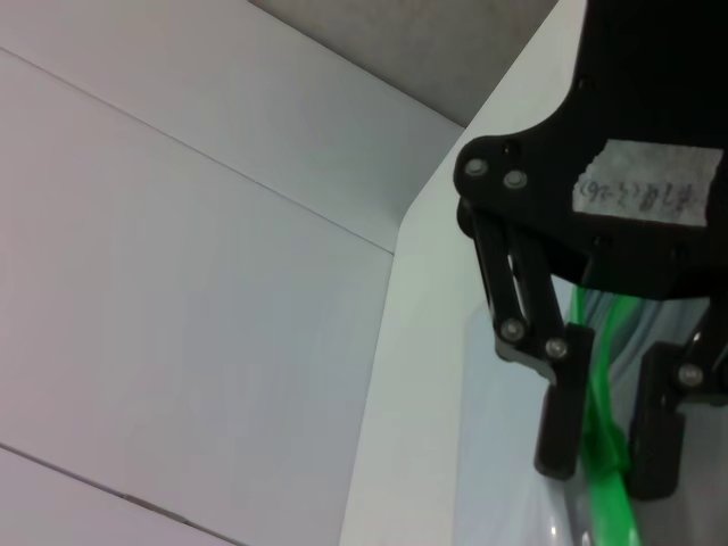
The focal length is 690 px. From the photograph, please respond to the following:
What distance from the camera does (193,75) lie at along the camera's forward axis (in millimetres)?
834

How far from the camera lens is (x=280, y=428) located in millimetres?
568

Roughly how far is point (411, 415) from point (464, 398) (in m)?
0.08

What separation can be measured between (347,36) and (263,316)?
53.4 centimetres

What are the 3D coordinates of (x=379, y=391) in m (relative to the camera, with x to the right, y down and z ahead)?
(0.020, 0.103, 0.613)

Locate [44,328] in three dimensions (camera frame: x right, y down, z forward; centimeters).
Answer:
(-23.5, 3.9, 52.7)

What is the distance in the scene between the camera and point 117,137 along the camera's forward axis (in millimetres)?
705

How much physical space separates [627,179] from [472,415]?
0.925 ft

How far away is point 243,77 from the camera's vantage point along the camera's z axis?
88.1 cm

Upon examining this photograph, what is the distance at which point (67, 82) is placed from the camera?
0.72m

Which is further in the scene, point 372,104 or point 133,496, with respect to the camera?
point 372,104

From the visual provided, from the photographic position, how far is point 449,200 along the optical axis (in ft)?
2.31

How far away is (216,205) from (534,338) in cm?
58.4

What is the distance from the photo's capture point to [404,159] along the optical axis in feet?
3.10

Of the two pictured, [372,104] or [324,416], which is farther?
[372,104]

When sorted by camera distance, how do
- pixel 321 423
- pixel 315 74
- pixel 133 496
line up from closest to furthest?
pixel 133 496 → pixel 321 423 → pixel 315 74

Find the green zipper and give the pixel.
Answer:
(609, 518)

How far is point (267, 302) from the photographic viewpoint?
656mm
